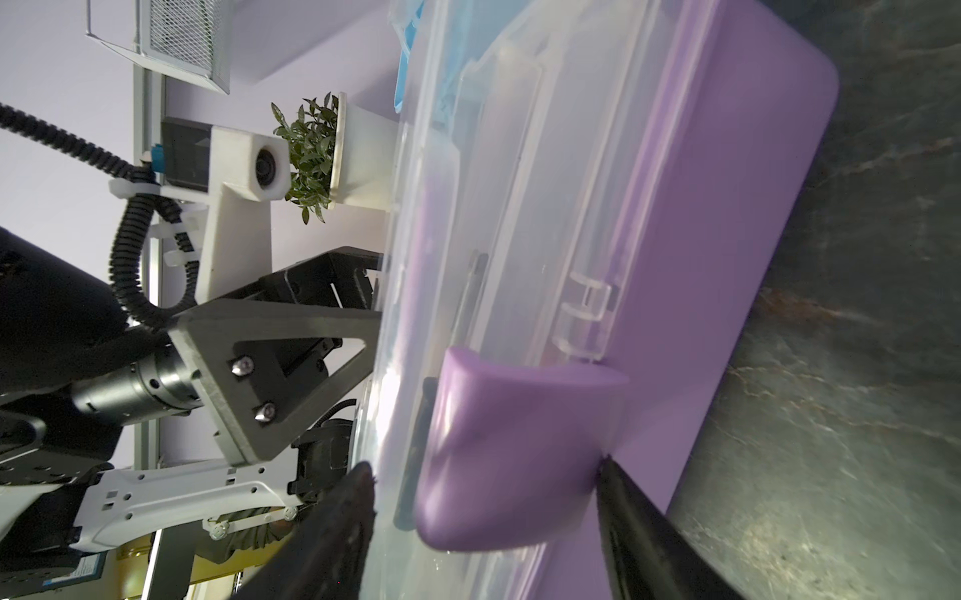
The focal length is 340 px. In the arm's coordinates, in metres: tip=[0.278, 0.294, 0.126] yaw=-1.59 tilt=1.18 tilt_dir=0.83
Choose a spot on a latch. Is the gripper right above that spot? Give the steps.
Latch: at (521, 457)
Spot straight below the gripper: (650, 454)
Error right in the image ≈ 0.018 m, after correcting for the viewing angle (in raw pixels, the point is left of the landing spot)
Error up in the image ≈ 0.010 m
Image right, in the arm's axes = (cos(yaw), sin(yaw)) = (cos(-1.59), sin(-1.59)) = (-0.019, -1.000)
Image up, in the arm's axes = (-sin(yaw), cos(yaw)) = (1.000, -0.019)
Move = error right * image right + error up * image up = 0.018 * (-0.019, -1.000) + 0.010 * (1.000, -0.019) = (0.010, -0.018) m
New position = tip + move = (0.278, 0.294) + (0.010, -0.018) = (0.288, 0.276) m
Length of the move = sqrt(0.010^2 + (-0.018)^2) = 0.021 m
Lined up (within 0.02 m)? 0.021 >= 0.02, so no
